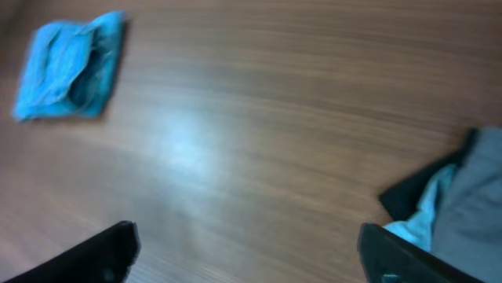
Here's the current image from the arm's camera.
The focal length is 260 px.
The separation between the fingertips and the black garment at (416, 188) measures 310 millimeters.
